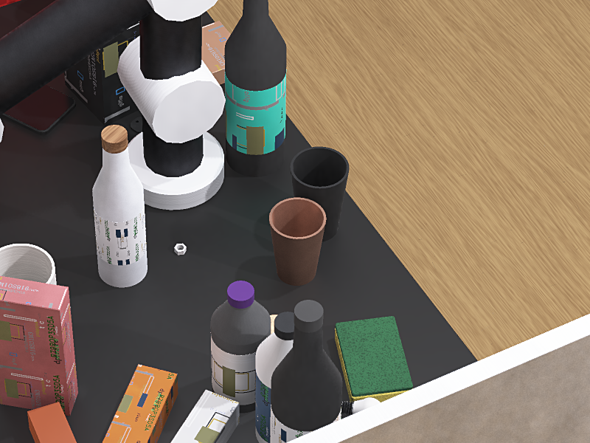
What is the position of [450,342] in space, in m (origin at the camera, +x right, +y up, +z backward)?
(0.186, -0.144, -2.598)

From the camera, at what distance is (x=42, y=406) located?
2510mm

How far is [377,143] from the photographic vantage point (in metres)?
4.148

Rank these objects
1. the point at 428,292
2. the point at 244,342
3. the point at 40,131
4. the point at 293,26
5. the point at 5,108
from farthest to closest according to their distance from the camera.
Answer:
the point at 293,26 → the point at 428,292 → the point at 40,131 → the point at 5,108 → the point at 244,342

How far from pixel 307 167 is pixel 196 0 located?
28.4cm

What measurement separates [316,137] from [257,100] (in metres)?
1.474

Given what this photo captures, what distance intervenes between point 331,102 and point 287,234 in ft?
5.205

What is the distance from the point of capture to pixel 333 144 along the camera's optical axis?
4.145 metres

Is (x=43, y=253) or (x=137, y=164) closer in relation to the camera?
(x=43, y=253)

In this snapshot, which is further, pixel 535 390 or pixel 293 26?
pixel 293 26

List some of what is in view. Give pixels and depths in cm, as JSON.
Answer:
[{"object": "bottle", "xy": [304, 381], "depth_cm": 227.4}]

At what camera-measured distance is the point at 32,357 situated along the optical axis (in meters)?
2.449

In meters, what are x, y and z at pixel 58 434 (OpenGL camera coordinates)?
(-0.266, -0.239, -2.455)

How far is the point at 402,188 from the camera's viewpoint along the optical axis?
406.7 centimetres

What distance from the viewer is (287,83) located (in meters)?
4.260

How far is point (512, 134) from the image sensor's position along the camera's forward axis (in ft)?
13.680

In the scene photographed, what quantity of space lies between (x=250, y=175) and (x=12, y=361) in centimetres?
46.7

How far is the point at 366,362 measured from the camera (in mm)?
2541
